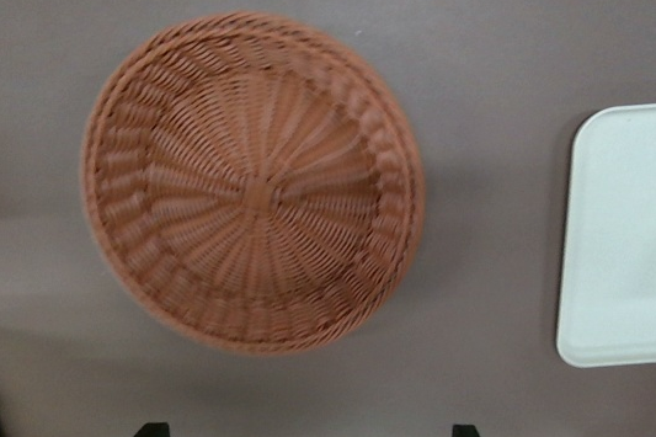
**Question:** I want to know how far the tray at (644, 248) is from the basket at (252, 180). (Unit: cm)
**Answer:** Roughly 39.0 cm.

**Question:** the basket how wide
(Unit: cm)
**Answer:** Roughly 28.9 cm.

